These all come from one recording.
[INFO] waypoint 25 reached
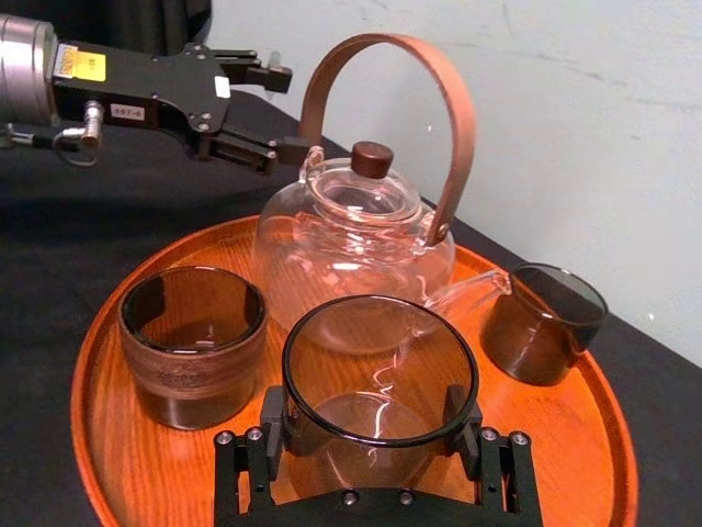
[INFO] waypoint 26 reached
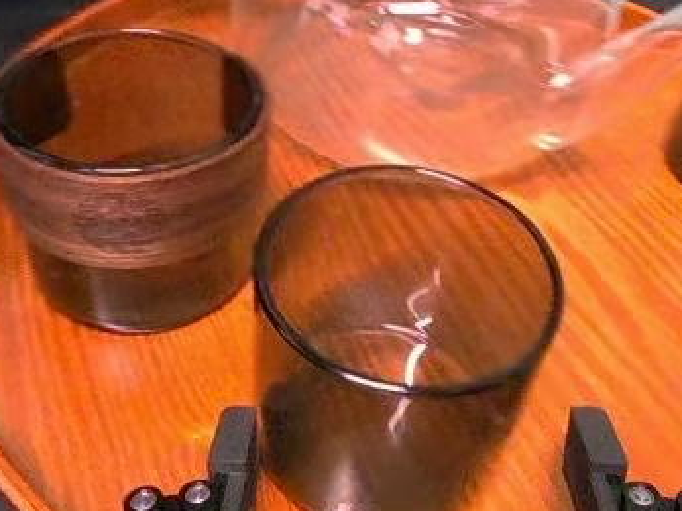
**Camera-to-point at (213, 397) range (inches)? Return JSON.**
{"result_in": 8.0}

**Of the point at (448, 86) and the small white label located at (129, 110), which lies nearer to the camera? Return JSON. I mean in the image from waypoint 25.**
{"result": "point at (448, 86)"}

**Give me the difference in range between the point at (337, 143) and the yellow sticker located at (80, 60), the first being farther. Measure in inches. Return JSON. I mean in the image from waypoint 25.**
{"result_in": 16.1}

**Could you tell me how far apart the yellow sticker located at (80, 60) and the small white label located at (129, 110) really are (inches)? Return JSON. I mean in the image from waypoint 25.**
{"result_in": 1.4}

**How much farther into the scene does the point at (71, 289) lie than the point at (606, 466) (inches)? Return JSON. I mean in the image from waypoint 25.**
{"result_in": 2.0}

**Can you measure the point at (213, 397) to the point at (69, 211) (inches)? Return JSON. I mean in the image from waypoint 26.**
{"result_in": 2.3}

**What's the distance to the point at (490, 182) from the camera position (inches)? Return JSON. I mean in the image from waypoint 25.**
{"result_in": 18.7}

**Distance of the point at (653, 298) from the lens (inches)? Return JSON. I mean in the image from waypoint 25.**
{"result_in": 14.9}

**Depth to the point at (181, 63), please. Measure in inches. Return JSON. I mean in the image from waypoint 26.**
{"result_in": 8.9}

